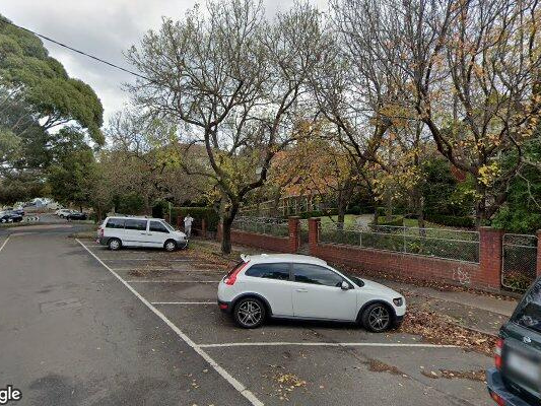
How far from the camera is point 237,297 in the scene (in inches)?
321

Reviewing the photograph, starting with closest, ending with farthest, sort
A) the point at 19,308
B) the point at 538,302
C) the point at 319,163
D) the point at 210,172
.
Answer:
the point at 538,302 < the point at 19,308 < the point at 319,163 < the point at 210,172

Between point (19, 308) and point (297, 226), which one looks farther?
point (297, 226)

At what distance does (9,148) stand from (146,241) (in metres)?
13.6

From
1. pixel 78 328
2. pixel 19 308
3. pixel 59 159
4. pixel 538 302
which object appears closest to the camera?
pixel 538 302

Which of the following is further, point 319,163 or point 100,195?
point 100,195

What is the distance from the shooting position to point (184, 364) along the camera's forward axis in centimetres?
621

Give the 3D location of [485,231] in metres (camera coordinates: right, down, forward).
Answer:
(6.17, 0.83, 11.51)

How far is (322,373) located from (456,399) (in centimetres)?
183

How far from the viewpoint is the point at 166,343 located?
7158 mm

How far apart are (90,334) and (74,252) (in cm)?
1478

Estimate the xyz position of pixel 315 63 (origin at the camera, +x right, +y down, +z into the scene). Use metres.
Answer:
(1.65, -5.14, 14.97)

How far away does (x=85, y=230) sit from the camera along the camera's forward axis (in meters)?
35.9

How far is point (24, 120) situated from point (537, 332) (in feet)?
114

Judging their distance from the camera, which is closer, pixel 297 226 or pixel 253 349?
pixel 253 349

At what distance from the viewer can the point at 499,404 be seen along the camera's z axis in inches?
160

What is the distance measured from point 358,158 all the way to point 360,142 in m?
0.88

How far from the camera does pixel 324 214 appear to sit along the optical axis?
36.7 m

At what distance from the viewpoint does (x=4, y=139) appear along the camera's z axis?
2722 centimetres

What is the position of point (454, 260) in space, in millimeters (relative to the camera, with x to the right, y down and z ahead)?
(5656, 1764, 12375)

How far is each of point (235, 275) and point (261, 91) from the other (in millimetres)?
10848

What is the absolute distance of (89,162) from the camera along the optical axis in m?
36.4

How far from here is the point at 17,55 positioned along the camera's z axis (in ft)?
93.2
